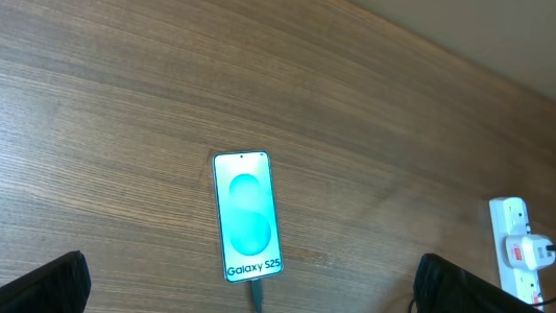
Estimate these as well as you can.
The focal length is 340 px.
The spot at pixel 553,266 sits 0.605 meters from the camera.
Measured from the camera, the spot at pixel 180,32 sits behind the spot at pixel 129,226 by 0.055 meters.
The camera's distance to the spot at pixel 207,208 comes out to 0.382 meters.
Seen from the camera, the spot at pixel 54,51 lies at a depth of 0.341 meters.
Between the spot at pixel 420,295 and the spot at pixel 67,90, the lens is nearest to the spot at pixel 420,295.
